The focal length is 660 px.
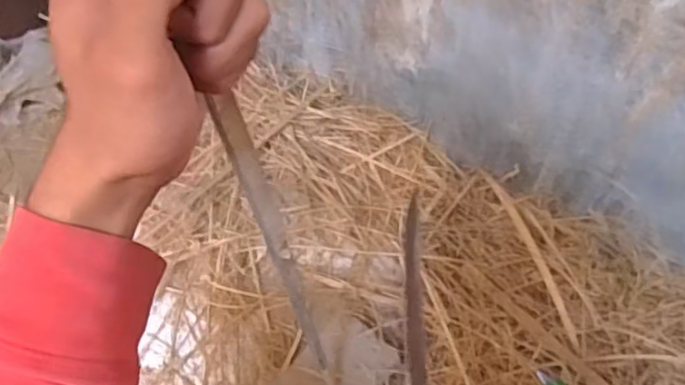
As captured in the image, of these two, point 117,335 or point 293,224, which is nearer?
point 117,335

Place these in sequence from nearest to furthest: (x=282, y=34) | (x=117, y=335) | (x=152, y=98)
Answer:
(x=152, y=98)
(x=117, y=335)
(x=282, y=34)

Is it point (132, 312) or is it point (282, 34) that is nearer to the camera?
point (132, 312)

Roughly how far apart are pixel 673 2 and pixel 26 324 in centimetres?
63.6

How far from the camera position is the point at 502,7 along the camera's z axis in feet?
2.505

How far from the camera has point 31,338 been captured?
0.781 ft

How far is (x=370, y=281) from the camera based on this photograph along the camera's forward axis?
0.942 m

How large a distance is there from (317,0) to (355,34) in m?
0.069

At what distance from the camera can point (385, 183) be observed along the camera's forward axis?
1005 mm

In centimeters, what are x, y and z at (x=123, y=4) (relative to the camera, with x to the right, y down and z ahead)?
(-6.9, -5.9, 20.8)

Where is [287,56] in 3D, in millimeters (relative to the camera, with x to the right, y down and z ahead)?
(-86, -210, 1034)

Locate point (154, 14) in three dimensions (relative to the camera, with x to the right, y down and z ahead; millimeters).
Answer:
(-59, -56, 210)

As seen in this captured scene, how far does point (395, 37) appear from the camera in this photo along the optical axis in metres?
0.882

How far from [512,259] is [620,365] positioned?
0.189 m

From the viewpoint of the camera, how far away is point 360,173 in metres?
1.019

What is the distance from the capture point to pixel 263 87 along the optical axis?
1.027 metres

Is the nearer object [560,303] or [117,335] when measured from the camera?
[117,335]

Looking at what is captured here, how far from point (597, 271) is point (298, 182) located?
1.465ft

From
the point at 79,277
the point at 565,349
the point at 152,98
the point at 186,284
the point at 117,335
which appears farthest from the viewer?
the point at 186,284

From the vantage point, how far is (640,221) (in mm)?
858

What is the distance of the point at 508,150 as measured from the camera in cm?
93.6

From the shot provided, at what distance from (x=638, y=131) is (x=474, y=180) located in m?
0.241

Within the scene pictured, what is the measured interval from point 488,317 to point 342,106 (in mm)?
395
